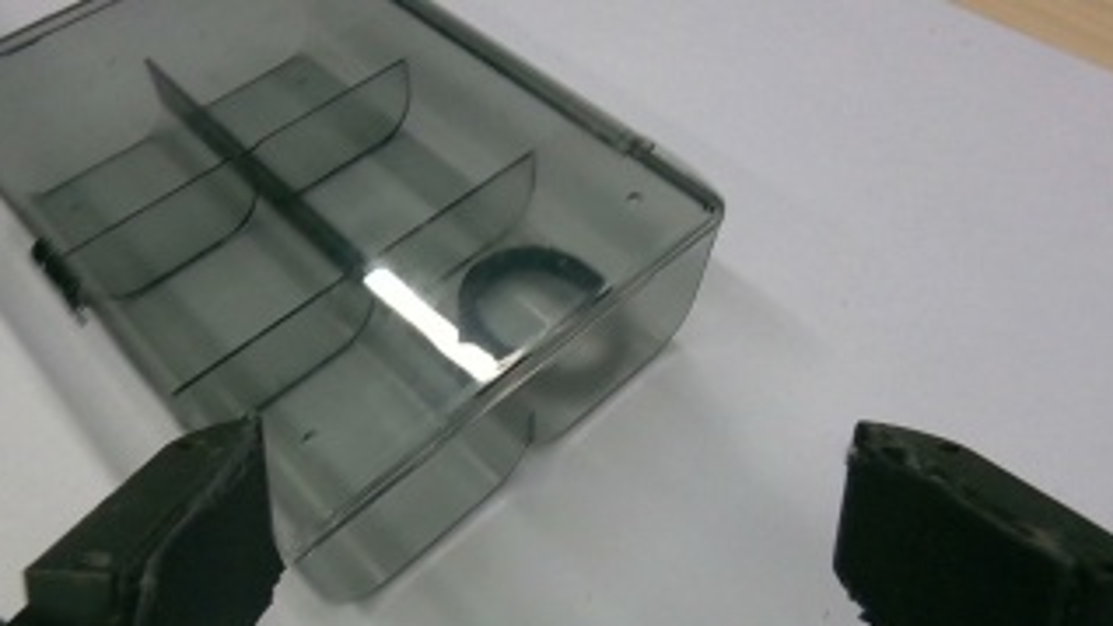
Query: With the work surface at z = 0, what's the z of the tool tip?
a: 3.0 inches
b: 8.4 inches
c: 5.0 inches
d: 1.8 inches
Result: a
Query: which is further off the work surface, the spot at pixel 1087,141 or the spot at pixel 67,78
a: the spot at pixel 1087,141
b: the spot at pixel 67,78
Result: b
